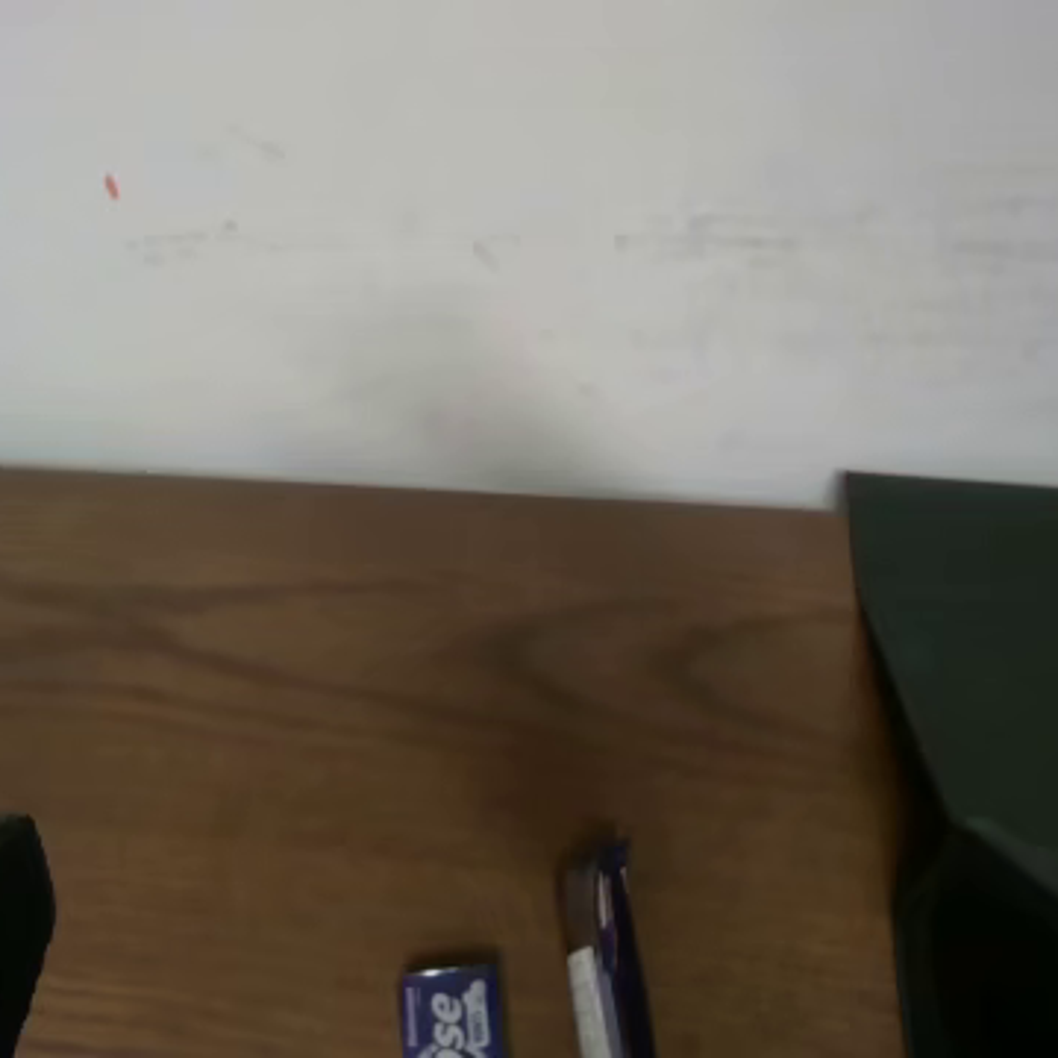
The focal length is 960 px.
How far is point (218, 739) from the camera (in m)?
0.46
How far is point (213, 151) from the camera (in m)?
0.43
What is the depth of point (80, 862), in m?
0.43
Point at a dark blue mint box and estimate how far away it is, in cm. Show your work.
Position in the image: (451, 994)
Edges: (401, 1010), (501, 1010)
Span in pixels = 501 - 401 = 100 px
Physical span ≈ 3.8 cm
Distance = focal length · physical span / span in pixels = 960 · 3.8 / 100 = 36.5 cm
